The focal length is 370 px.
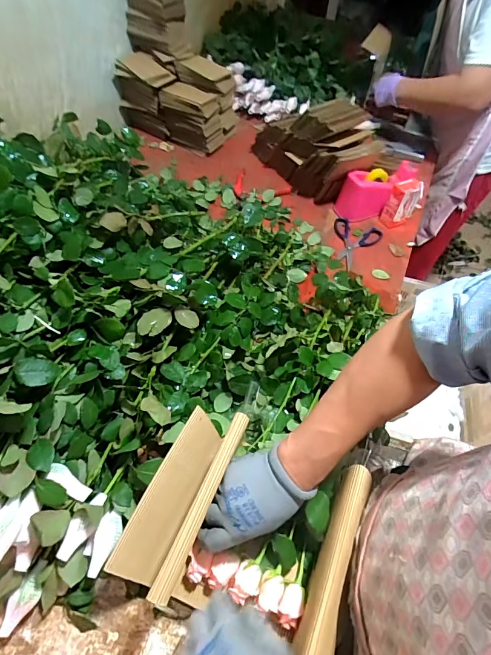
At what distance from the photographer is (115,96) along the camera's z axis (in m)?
1.076

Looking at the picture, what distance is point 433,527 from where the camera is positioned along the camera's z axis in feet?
0.941

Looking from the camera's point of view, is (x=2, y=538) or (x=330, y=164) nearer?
(x=2, y=538)

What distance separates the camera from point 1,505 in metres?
0.421

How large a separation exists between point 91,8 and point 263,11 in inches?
37.32

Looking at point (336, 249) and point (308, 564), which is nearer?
point (308, 564)

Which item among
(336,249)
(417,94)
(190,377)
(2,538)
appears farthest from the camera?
(417,94)

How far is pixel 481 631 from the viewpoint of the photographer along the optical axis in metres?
0.207

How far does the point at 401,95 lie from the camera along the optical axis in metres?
1.117

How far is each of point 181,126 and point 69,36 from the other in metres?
0.321

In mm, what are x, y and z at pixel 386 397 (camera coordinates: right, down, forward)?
(149, 74, 386)

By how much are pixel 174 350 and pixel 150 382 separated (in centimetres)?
6.7

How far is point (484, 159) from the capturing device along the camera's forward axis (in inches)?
45.02

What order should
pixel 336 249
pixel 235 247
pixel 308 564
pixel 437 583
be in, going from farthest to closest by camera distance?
pixel 336 249 > pixel 235 247 > pixel 308 564 > pixel 437 583

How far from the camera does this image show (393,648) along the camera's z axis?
305mm

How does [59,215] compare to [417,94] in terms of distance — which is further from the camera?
[417,94]

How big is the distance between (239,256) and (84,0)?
754 millimetres

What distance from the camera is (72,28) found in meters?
0.872

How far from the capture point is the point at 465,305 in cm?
32.2

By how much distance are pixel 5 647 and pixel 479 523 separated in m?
0.570

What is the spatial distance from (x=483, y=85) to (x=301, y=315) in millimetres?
846

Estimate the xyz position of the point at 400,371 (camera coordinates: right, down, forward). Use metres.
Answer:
(0.160, 0.045, 0.377)

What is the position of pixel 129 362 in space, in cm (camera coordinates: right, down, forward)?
(-18.1, 5.4, 57.1)
